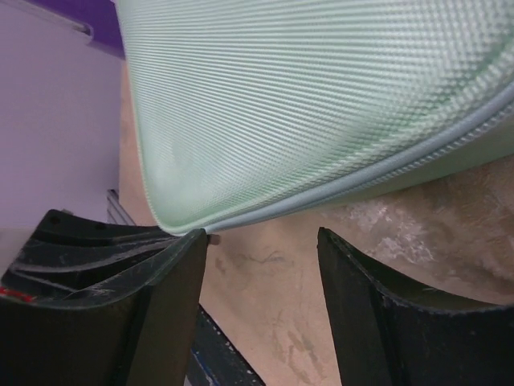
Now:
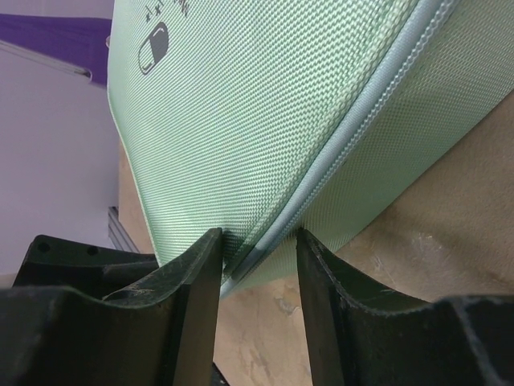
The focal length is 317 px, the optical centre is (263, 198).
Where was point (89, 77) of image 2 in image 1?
[89, 35]
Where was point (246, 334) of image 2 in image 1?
[284, 314]
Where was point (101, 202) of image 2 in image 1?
[100, 184]
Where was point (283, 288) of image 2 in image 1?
hidden
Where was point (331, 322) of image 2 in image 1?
on the gripper
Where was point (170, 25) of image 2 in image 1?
out of view
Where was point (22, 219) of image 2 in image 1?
[13, 201]
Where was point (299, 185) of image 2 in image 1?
moved
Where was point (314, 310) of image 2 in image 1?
on the gripper
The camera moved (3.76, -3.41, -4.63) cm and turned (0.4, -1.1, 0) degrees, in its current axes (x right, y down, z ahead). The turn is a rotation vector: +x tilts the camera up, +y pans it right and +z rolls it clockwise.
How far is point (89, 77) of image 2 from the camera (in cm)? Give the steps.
In image 1: (89, 35)
Lens distortion: small
With the camera's turn undone = (89, 35) rotated by (-0.4, 1.1, 0) degrees = (97, 39)
Parallax in y = 39 - 77 = -38 px
Pixels from centre = 39 - 198 = -159 px
Depth = (focal length * move down - pixels from centre * move ahead) / parallax = (317 * (-3.41) - (-159) * (-4.63)) / (-38) = (-1080.97 - 736.17) / (-38) = -1817.14 / (-38) = 47.8 cm
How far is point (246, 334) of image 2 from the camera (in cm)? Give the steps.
In image 1: (284, 314)
Lens distortion: small
With the camera's turn undone = (284, 314) rotated by (-0.4, 1.1, 0) degrees = (290, 317)
Parallax in x = 290 - 246 = 44 px
Pixels from centre = 290 - 263 = 27 px
Depth = (focal length * move right - pixels from centre * move ahead) / parallax = (317 * 3.76 - 27 * (-4.63)) / 44 = (1191.92 - (-125.01)) / 44 = 1316.93 / 44 = 29.9 cm
